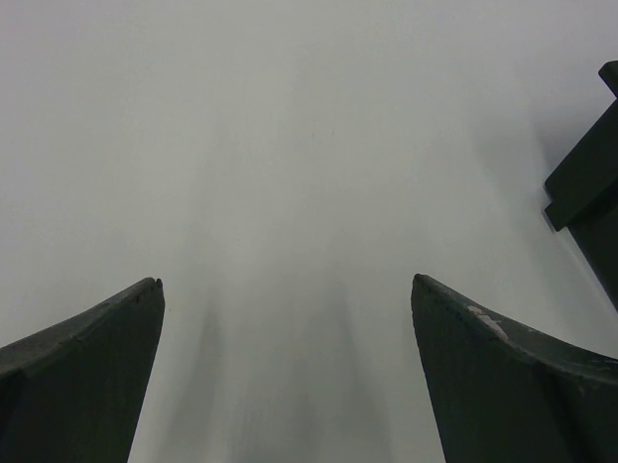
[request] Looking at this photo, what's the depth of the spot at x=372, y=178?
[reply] Around 247 millimetres
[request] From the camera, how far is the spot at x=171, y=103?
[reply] Around 269 millimetres
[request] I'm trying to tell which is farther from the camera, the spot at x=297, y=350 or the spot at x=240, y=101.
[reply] The spot at x=240, y=101
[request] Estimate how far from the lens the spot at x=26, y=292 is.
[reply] Around 204 millimetres
